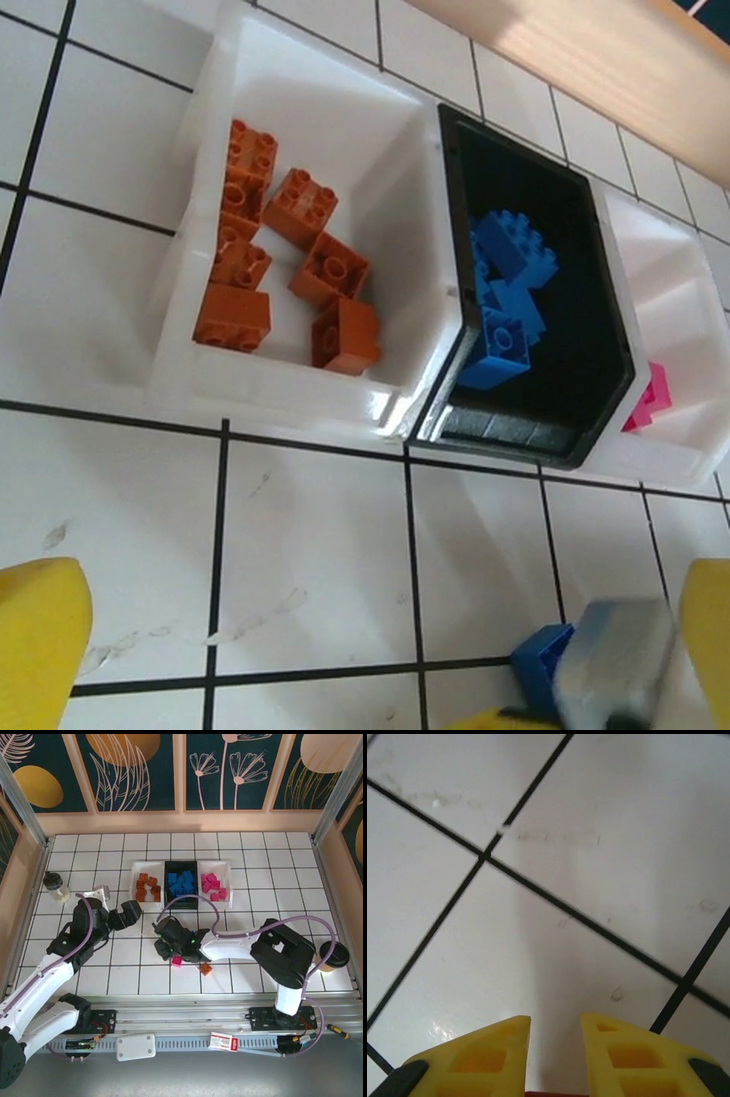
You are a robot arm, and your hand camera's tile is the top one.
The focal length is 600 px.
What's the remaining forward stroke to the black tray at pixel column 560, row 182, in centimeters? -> I'd say 31.6 centimeters.
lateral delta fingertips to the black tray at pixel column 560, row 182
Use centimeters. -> For the black tray at pixel column 560, row 182: 11.2 centimeters right.
